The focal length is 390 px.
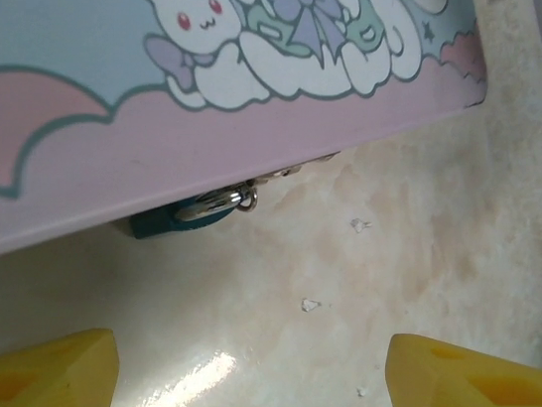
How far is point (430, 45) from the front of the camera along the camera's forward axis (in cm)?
9.9

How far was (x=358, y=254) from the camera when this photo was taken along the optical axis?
0.19 m

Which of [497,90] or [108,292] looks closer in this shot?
[108,292]

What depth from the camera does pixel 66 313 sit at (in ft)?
0.34

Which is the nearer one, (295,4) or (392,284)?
(295,4)

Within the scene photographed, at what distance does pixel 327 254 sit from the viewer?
0.18 meters

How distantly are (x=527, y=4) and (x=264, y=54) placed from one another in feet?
1.75

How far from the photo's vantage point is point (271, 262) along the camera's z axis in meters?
0.16

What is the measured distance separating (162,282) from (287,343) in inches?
2.41

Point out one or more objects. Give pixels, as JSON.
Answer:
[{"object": "tiny dark padlock", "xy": [182, 217]}]

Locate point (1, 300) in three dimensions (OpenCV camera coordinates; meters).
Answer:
(-0.069, 0.025, 0.094)

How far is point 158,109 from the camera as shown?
1.91 inches

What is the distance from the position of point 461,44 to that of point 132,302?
121 millimetres

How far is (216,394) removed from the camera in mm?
132

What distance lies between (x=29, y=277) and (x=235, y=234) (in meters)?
0.07

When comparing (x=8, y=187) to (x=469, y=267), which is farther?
(x=469, y=267)

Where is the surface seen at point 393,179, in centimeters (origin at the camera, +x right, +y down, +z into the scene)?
(6.9, -1.4, 22.4)

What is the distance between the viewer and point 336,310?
0.18m
